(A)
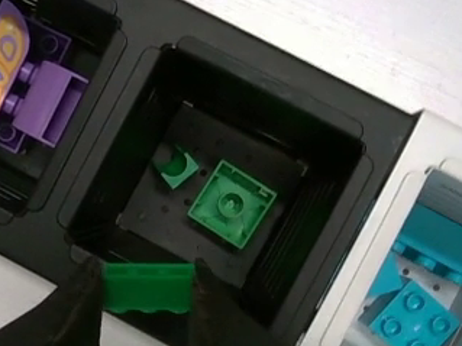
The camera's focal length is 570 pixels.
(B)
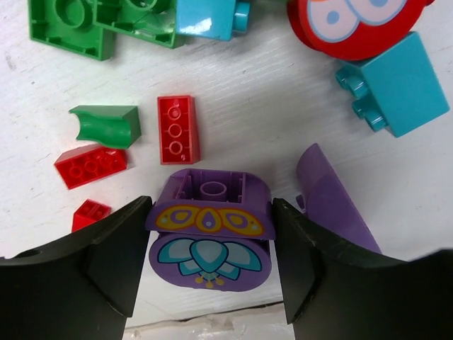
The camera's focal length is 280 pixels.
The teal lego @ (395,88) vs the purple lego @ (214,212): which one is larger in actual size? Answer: the purple lego
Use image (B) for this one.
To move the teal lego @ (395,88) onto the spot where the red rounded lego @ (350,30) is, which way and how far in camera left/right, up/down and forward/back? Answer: left 1.9 cm / up 1.6 cm / back 0.7 cm
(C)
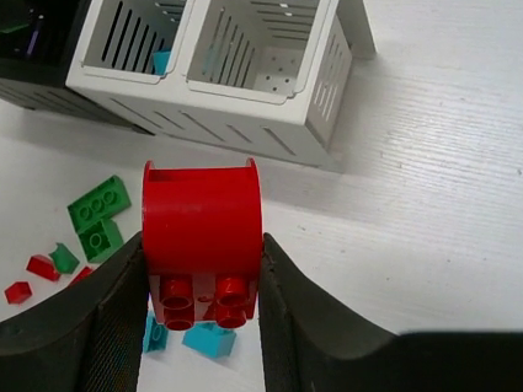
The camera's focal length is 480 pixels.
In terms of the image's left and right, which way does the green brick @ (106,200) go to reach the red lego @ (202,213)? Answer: right
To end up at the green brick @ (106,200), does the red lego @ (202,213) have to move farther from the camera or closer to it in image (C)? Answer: farther
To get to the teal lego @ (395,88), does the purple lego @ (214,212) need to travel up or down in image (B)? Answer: up
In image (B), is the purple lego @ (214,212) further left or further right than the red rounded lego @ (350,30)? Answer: left
